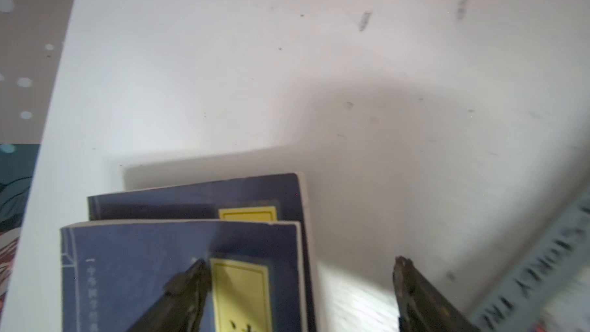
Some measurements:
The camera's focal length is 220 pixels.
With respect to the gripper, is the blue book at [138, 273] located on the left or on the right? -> Left.
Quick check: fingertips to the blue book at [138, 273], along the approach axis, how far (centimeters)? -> About 0.6 cm.
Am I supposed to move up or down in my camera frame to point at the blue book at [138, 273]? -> Down.
